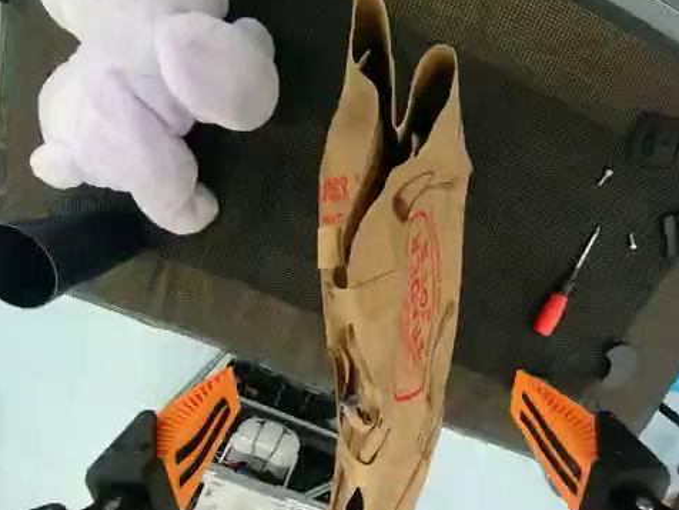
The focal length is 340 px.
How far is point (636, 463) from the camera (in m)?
0.116
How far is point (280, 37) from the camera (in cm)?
41.3
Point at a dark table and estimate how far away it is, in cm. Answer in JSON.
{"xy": [519, 135], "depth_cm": 44.6}
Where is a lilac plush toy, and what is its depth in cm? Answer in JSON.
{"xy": [141, 49], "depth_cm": 27.0}
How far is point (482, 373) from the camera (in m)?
0.561
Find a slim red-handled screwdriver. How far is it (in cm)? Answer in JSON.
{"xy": [552, 312], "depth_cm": 50.1}
